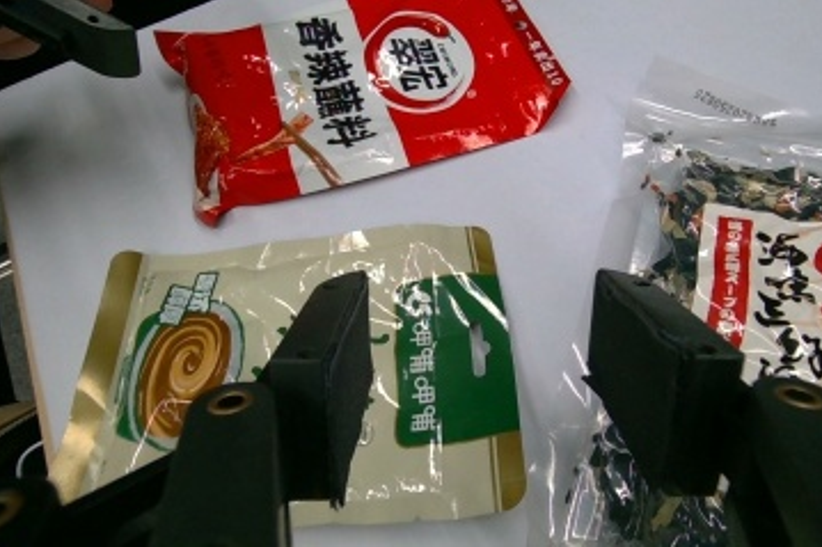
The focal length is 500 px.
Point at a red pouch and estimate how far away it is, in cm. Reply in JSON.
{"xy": [356, 76], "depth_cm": 29.3}
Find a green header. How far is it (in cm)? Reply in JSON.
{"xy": [438, 385], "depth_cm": 20.2}
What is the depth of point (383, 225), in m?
0.247
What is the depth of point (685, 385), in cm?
7.0
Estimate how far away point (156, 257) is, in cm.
24.7
